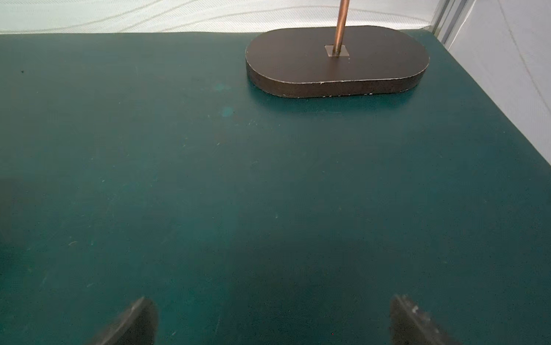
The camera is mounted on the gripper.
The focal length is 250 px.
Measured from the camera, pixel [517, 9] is 30cm away.
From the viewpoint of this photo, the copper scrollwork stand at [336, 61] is 31cm away.
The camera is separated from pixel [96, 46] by 35cm.
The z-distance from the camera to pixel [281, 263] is 17cm.
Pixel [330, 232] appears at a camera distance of 19cm.
